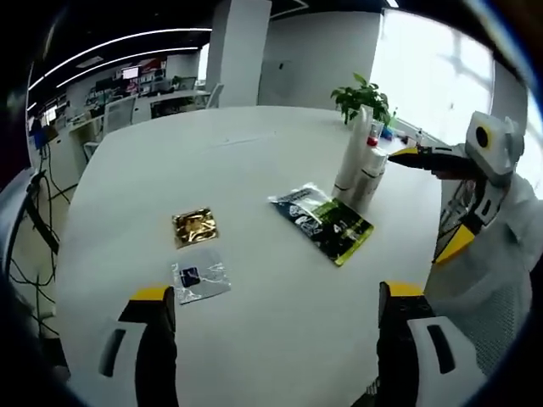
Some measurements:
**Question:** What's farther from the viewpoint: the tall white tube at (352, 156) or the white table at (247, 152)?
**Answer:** The white table.

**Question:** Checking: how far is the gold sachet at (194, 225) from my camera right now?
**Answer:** Approx. 246 mm.

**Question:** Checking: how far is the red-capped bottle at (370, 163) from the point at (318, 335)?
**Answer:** Approx. 260 mm.

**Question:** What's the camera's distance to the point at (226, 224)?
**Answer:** Approx. 259 mm.

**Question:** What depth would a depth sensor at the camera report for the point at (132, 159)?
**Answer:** Approx. 381 mm.

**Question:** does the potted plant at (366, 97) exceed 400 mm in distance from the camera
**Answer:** Yes.

